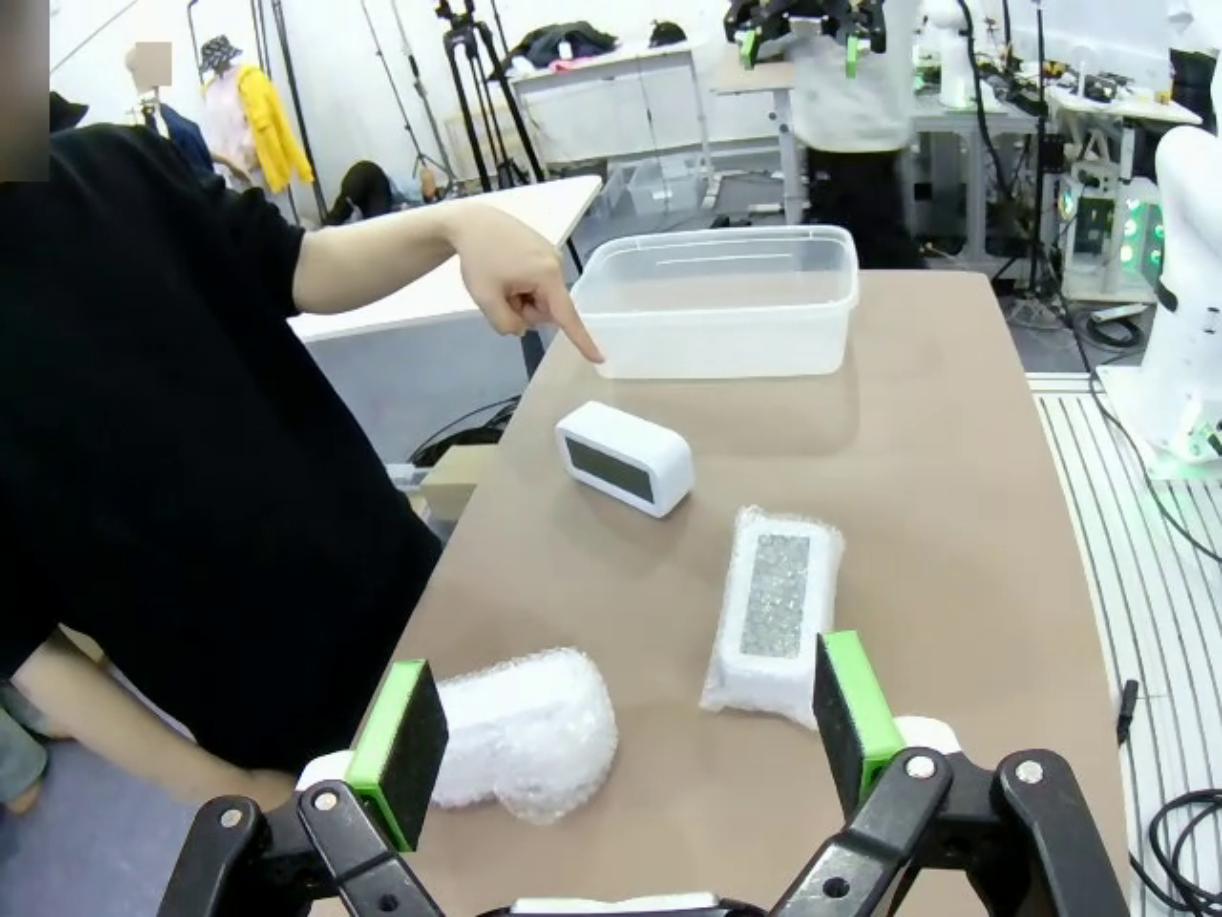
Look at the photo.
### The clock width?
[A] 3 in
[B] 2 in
[A] 3 in

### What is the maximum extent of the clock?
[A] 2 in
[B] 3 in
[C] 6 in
[C] 6 in

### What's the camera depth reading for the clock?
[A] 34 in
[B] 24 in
[B] 24 in

